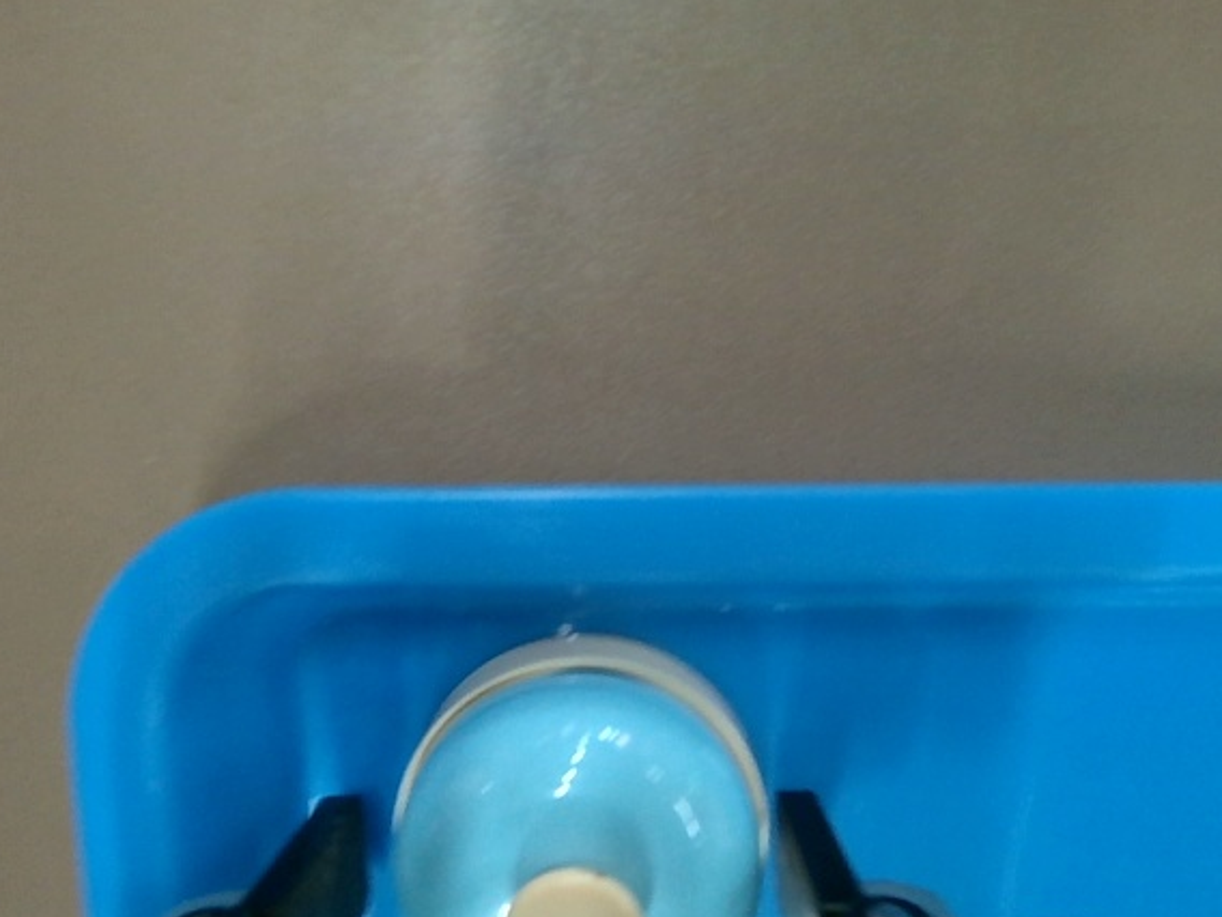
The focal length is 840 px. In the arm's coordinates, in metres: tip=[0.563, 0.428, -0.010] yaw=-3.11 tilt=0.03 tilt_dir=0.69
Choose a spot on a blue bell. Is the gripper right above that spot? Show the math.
Blue bell: at (577, 844)
Where the gripper would land: (569, 818)
Offset right in the picture ≈ 0.005 m
Offset up in the picture ≈ 0.019 m, ignoring height (the point only appears below the landing spot because of the viewpoint)
Picture right, in the arm's axes = (cos(yaw), sin(yaw)) = (cos(-3.11), sin(-3.11)) = (-1.000, -0.032)
Picture up, in the arm's axes = (-sin(yaw), cos(yaw)) = (0.032, -1.000)
Move = offset right × picture right + offset up × picture up = 0.005 × (-1.000, -0.032) + 0.019 × (0.032, -1.000) = (-0.004, -0.019) m
Target = tip + move = (0.563, 0.428) + (-0.004, -0.019) = (0.559, 0.409) m
Distance to move = √((-0.004)² + (-0.019)²) = 0.019 m
Lined up (within 0.02 m)? 0.019 < 0.02, so yes
